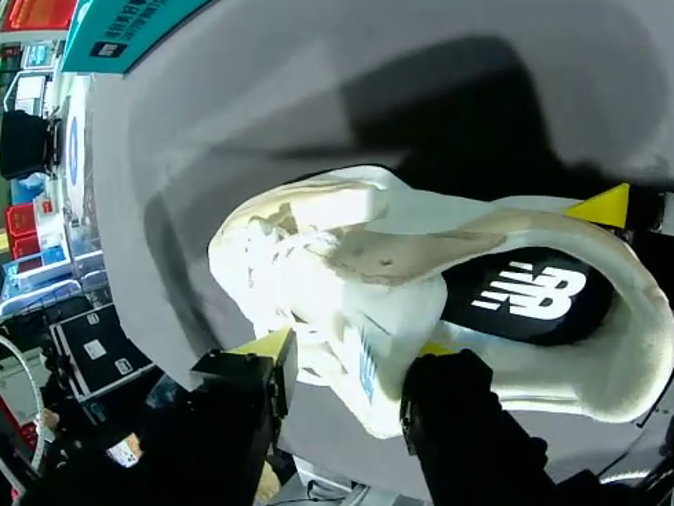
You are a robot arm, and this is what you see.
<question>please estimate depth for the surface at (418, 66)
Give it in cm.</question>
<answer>15.4 centimeters.</answer>
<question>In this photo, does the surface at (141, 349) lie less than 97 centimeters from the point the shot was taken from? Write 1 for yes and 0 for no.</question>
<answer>1</answer>
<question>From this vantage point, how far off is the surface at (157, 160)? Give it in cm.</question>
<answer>32.9 centimeters.</answer>
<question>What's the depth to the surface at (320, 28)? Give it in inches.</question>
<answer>6.9 inches.</answer>
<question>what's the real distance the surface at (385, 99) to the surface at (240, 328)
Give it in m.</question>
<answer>0.277 meters.</answer>
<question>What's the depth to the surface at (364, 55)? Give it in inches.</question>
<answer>6.6 inches.</answer>
